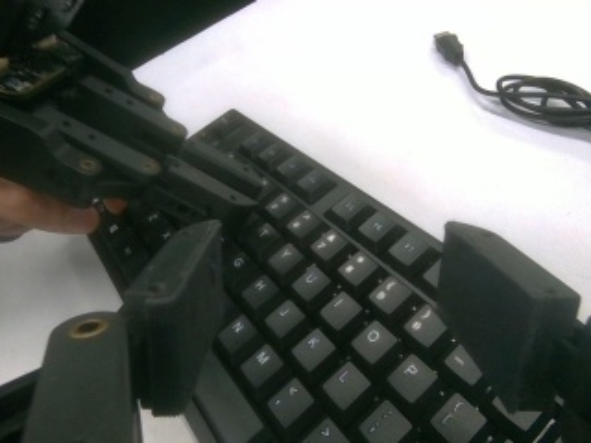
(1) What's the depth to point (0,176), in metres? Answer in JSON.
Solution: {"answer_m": 0.153}
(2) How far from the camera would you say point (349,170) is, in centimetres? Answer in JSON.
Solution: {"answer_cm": 24.8}
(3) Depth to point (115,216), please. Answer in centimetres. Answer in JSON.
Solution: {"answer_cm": 24.0}
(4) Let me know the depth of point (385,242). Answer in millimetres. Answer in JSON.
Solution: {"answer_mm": 182}
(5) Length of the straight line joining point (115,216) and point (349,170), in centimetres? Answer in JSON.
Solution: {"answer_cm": 14.5}
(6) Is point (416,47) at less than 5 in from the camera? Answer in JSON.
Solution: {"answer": false}
